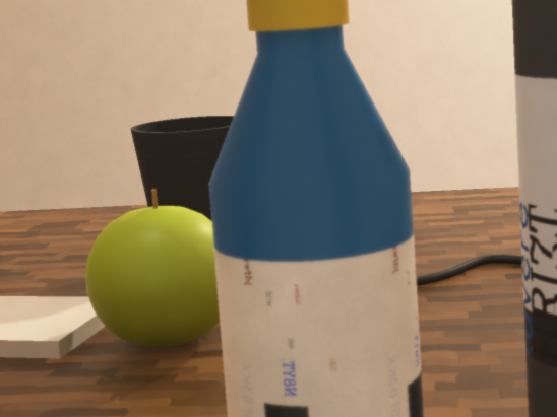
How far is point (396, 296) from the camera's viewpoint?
0.358m

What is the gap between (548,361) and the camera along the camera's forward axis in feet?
1.539

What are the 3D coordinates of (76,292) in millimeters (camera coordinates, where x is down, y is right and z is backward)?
(54, -130, -791)

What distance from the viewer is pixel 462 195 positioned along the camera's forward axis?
3.340ft

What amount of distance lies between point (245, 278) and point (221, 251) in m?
0.014

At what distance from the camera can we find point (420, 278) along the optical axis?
746 mm

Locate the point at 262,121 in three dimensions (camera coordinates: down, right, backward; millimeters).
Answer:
(-25, -5, -351)

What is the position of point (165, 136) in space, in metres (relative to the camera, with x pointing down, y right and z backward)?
(-0.047, -0.074, -0.797)

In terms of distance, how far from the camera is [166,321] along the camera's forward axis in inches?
24.80

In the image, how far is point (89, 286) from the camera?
2.121 ft

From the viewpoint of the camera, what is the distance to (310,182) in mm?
343

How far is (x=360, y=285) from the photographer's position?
1.148ft

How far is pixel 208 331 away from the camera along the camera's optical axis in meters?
0.658

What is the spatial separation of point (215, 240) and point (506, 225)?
558 millimetres
